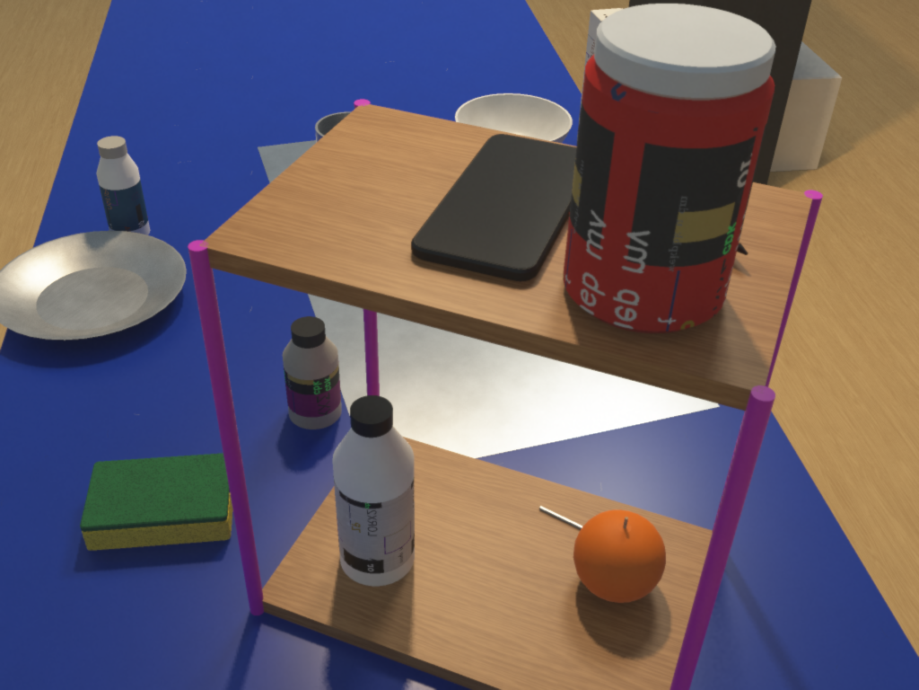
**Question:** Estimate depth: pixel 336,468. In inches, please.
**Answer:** 28.0 inches

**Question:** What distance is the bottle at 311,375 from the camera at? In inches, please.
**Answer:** 34.8 inches

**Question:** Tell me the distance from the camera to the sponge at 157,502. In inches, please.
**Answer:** 31.9 inches

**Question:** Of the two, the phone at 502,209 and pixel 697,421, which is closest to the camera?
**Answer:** the phone at 502,209

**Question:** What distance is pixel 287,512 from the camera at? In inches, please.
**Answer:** 33.2 inches

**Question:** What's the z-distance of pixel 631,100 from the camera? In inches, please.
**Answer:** 17.1 inches

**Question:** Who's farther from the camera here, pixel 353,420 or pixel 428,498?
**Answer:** pixel 428,498

